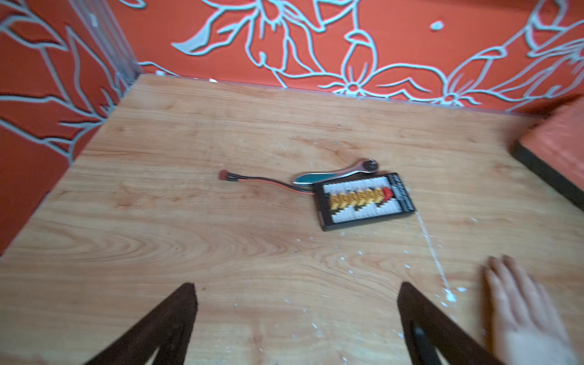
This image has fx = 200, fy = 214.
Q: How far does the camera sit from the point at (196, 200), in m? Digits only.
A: 0.307
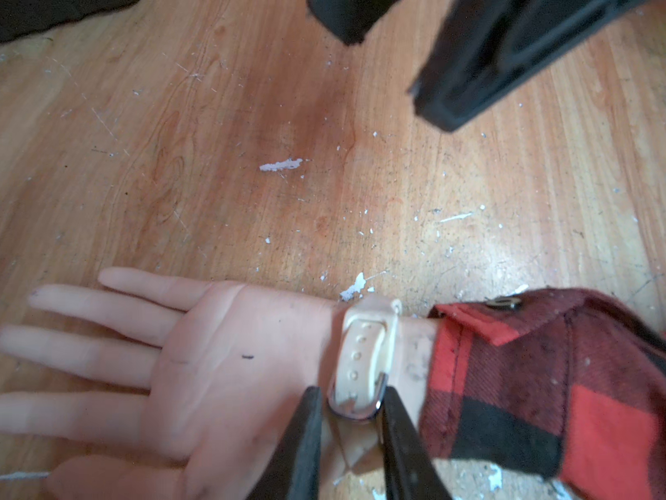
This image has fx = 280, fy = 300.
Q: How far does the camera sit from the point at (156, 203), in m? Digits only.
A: 0.183
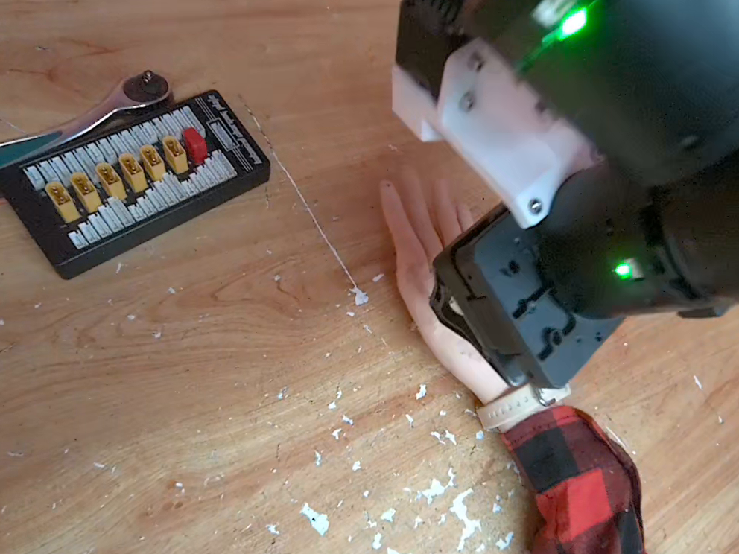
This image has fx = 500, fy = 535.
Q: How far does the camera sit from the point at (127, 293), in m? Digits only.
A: 0.327
